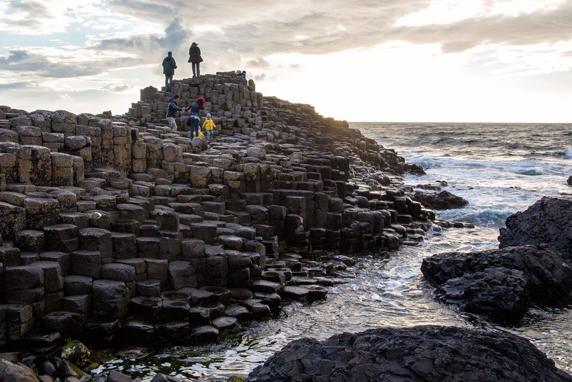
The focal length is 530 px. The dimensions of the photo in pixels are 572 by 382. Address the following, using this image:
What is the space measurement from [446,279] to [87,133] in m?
9.17

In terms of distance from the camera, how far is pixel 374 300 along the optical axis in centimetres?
1163

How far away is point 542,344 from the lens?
29.9ft

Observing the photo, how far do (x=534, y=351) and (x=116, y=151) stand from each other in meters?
10.3

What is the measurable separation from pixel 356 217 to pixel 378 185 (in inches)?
210

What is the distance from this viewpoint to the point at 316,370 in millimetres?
6084

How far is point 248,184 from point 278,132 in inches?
442

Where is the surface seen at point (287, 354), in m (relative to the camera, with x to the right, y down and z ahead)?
(0.02, 1.97, 6.47)

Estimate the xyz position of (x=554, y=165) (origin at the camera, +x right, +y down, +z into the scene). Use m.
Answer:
(21.78, -2.07, 43.79)

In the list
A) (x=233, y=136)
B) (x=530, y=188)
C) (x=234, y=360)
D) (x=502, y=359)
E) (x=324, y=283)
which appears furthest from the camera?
(x=530, y=188)

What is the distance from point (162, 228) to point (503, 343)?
7261mm

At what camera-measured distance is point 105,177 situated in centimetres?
1240

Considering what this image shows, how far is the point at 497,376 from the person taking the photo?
571 cm

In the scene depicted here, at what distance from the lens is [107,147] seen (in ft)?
42.8

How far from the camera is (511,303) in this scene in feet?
33.9

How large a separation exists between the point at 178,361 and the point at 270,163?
8.62 metres

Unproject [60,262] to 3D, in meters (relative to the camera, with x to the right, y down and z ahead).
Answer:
(-4.03, 1.28, 9.47)

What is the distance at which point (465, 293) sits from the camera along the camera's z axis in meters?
11.0

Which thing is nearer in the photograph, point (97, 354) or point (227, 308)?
point (97, 354)

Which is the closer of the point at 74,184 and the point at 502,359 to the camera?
the point at 502,359

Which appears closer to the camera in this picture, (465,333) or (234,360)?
(465,333)

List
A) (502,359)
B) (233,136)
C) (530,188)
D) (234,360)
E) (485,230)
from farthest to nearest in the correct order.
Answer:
1. (530,188)
2. (233,136)
3. (485,230)
4. (234,360)
5. (502,359)

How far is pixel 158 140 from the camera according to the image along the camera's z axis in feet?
47.3
